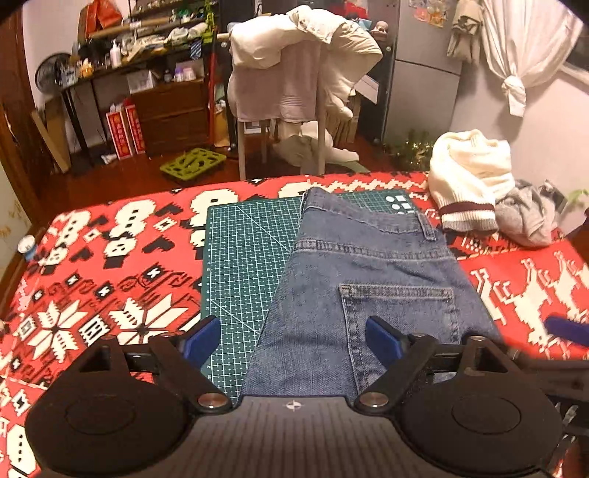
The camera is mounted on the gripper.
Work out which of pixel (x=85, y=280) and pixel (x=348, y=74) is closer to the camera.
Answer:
Pixel (x=85, y=280).
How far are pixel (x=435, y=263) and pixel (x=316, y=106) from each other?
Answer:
34.0 in.
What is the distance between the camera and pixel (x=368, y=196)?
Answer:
15.3 in.
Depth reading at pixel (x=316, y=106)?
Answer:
35.8 in.
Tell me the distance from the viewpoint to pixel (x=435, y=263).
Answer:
10.2 in.
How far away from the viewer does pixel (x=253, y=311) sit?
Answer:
10.0 in.
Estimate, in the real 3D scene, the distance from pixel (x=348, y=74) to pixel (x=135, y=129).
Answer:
58.9 in.
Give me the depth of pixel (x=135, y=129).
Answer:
60.5 in.
